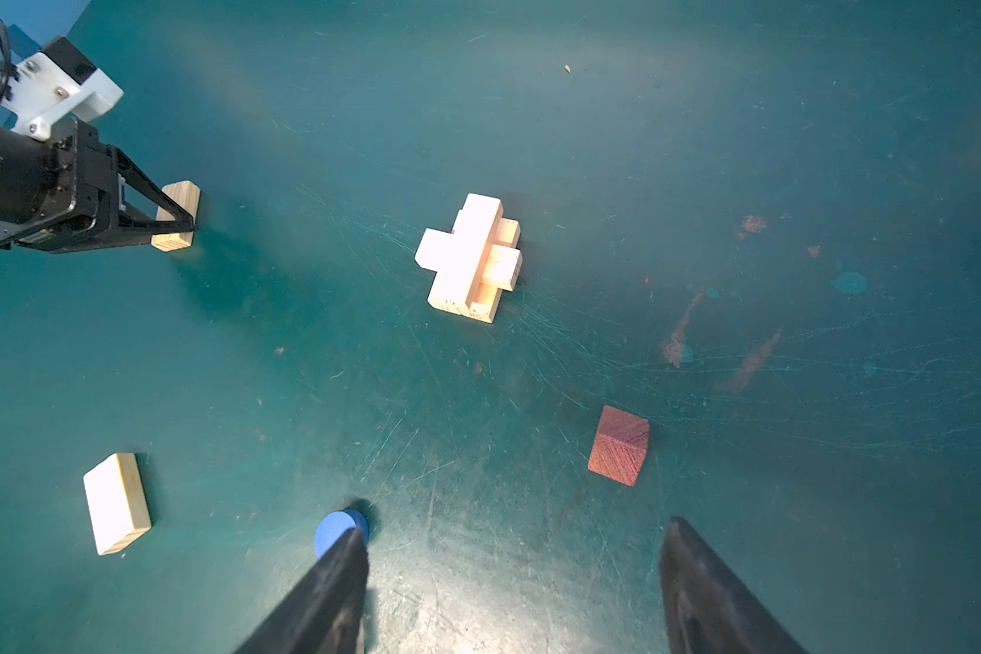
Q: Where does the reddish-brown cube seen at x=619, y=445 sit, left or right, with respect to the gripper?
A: Confirmed: right.
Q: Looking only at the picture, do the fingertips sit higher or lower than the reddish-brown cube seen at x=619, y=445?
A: The fingertips are lower in the picture.
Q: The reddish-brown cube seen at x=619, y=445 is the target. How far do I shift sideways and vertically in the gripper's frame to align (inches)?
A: Shift 3.0 in to the right and 3.2 in down.
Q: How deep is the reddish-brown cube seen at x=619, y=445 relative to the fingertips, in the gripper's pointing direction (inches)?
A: Roughly 4.6 in.
